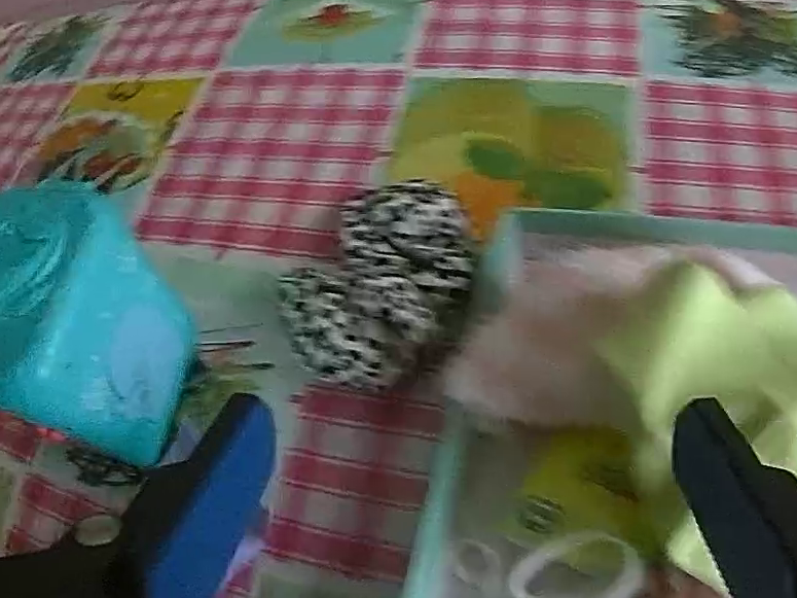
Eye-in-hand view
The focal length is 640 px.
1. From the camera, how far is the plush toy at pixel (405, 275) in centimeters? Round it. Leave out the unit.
22
